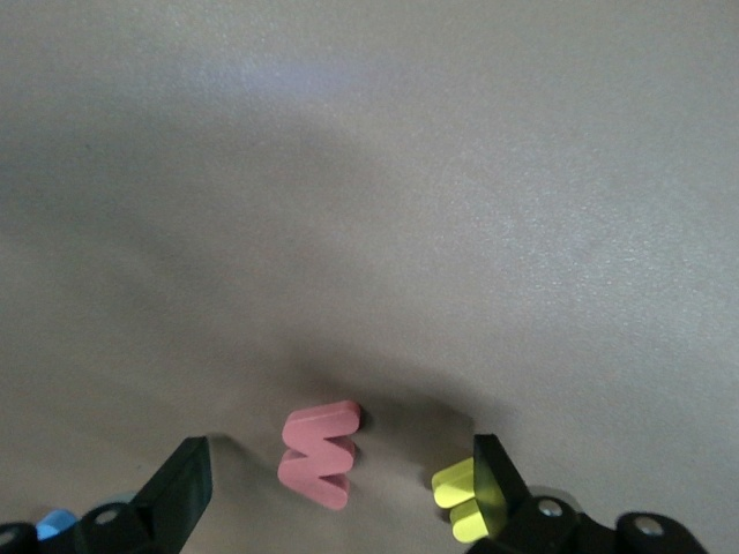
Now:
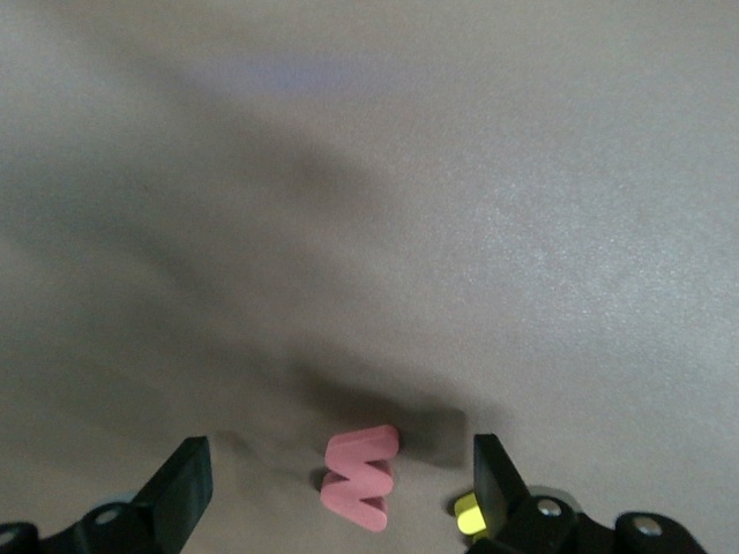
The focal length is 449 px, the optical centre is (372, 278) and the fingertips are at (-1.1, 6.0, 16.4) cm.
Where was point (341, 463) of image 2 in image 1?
[299, 439]
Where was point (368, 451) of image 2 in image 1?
[328, 427]
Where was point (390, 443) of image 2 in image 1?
[350, 419]
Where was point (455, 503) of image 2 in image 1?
[425, 482]
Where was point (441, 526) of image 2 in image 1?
[406, 504]
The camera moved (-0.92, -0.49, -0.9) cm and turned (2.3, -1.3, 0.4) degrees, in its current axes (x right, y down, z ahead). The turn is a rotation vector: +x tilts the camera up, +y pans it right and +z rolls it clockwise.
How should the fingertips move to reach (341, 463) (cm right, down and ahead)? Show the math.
Same point in image 1: (299, 439)
Lens distortion: small
Without the rotation = (299, 439) rotated by (-2.3, 1.3, -0.4) degrees = (310, 460)
Disparity in x = 310 − 341 = -31 px
Pixels from centre = 310 − 372 = -62 px
Depth = (focal length × move right − pixels from centre × move ahead) ÷ disparity = (449 × (-0.92) − (-62) × (-0.9)) ÷ (-31) = (-413.08 − 55.8) ÷ (-31) = -468.88 ÷ (-31) = 15.1 cm
Right of the camera = (x − centre x) × depth ÷ focal length = (341 − 372) × 15.1 ÷ 449 = -1.0 cm
Down from the camera = (y − centre y) × depth ÷ focal length = (463 − 278) × 15.1 ÷ 449 = 6.2 cm
From the fingertips = (right, down, depth) − fingertips = (-1.0, 6.2, 15.1) − (-1.1, 6.0, 16.4) = (0.1, 0.2, -1.3) cm
Between the fingers? yes
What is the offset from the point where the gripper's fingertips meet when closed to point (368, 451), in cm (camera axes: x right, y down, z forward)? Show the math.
Same point in image 1: (328, 427)
Lens distortion: small
Without the rotation = (328, 427) rotated by (-2.3, 1.3, -0.4) degrees = (339, 447)
Disparity in x = 339 − 368 = -29 px
Pixels from centre = 339 − 372 = -33 px
Depth = (focal length × move right − pixels from centre × move ahead) ÷ disparity = (449 × (-0.92) − (-33) × (-0.9)) ÷ (-29) = (-413.08 − 29.7) ÷ (-29) = -442.78 ÷ (-29) = 15.3 cm
Right of the camera = (x − centre x) × depth ÷ focal length = (368 − 372) × 15.3 ÷ 449 = -0.1 cm
Down from the camera = (y − centre y) × depth ÷ focal length = (451 − 278) × 15.3 ÷ 449 = 5.9 cm
From the fingertips = (right, down, depth) − fingertips = (-0.1, 5.9, 15.3) − (-1.1, 6.0, 16.4) = (1.0, -0.1, -1.1) cm
Between the fingers? yes
